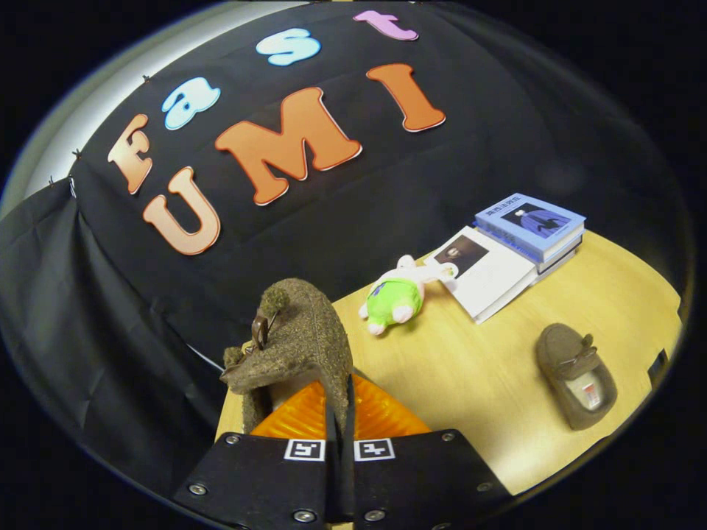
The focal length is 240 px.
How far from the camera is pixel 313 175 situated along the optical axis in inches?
25.98

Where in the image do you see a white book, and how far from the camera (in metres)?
[485,272], 0.456 metres

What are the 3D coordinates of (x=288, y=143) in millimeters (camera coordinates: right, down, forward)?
(-184, -410, 607)

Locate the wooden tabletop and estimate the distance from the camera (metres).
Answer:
(482,383), 0.302 metres

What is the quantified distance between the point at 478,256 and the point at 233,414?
2.528 feet

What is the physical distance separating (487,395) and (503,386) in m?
0.031

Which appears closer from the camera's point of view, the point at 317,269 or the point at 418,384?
the point at 418,384

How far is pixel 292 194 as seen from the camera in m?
0.680

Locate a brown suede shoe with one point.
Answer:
[297,335]

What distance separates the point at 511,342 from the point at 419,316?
0.233 metres

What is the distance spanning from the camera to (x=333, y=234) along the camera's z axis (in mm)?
747

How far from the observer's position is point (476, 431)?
0.228 meters

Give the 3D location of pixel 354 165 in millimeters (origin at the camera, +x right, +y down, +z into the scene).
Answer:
(6, -334, 656)

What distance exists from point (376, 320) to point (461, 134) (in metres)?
0.705

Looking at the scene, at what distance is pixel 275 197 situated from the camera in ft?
2.228

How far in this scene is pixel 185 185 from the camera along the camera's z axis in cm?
62.1

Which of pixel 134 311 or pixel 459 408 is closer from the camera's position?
pixel 459 408

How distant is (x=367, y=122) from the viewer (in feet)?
1.953

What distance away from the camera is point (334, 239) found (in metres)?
0.755

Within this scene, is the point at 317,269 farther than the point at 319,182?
Yes
